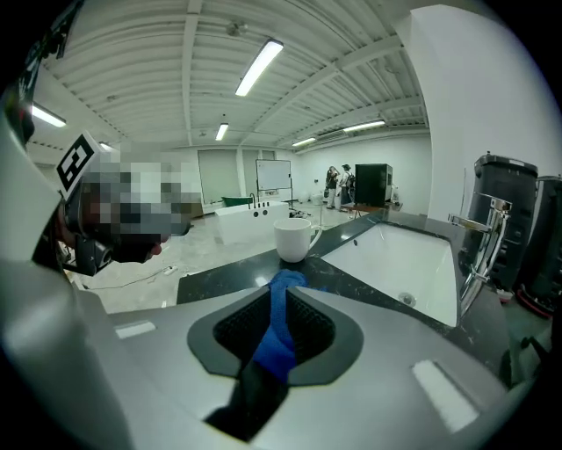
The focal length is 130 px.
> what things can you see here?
there's a white mug, a sink with a metal faucet, a dark countertop, a whiteboard, ceiling lights, some black bins and a gripper with something blue in it.
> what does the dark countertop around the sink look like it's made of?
it looks like polished black stone, maybe granite or something similar.
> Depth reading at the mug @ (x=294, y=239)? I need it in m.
0.25
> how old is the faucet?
can't tell from the photo
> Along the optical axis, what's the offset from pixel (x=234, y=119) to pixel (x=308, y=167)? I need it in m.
2.44
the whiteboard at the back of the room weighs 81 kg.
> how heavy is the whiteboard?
81 kg
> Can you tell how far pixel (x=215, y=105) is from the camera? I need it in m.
2.16
